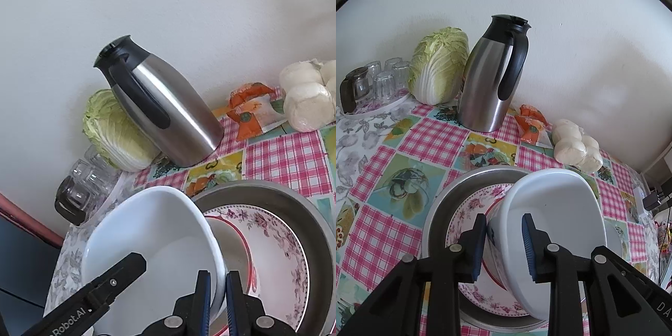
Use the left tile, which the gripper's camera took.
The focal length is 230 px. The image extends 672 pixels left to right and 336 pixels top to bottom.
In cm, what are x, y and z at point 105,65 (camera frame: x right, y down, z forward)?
(-11.0, -17.6, 35.3)

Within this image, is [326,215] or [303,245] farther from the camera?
[326,215]

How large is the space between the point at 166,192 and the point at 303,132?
27.0 cm

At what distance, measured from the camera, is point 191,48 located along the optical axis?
0.474m

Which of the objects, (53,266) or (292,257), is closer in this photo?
(292,257)

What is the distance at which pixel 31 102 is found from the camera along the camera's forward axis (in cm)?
68.1

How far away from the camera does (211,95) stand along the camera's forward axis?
549 millimetres

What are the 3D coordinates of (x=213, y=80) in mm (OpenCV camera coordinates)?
(98, -212, 519)

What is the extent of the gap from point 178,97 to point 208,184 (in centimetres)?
15.9

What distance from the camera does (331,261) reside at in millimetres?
134

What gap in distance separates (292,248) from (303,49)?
17.24 inches

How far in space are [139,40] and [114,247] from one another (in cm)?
47.9

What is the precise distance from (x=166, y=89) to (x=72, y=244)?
0.520 metres

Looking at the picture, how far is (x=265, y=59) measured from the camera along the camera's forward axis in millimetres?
441

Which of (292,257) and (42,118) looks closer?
(292,257)

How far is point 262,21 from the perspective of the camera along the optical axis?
0.383m

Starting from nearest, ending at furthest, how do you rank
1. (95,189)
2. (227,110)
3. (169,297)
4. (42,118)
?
1. (169,297)
2. (227,110)
3. (95,189)
4. (42,118)

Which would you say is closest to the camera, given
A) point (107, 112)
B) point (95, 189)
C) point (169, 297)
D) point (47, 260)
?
point (169, 297)

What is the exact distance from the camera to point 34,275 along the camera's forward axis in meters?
1.187

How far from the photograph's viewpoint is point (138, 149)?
20.14 inches

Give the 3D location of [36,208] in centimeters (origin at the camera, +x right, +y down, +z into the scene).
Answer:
(-84.8, 20.1, 128.9)

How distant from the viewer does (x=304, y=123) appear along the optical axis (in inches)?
11.53

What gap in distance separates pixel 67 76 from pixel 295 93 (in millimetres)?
585
